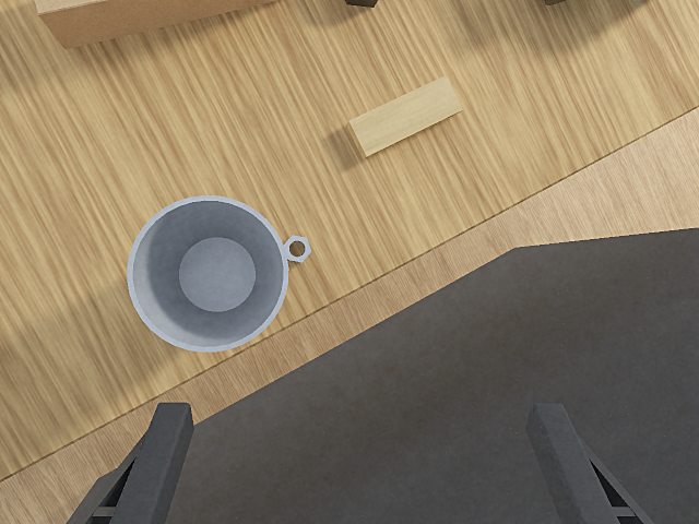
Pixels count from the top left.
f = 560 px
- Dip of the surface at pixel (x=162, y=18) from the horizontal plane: 90 degrees
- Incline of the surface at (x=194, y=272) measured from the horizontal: 0 degrees
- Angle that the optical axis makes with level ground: 79 degrees
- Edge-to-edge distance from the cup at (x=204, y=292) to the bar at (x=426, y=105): 11.3 cm
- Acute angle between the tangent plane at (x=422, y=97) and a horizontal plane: 0 degrees
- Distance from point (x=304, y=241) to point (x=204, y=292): 8.3 cm
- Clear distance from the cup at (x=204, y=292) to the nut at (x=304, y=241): 2.1 cm
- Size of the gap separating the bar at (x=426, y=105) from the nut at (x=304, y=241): 8.0 cm
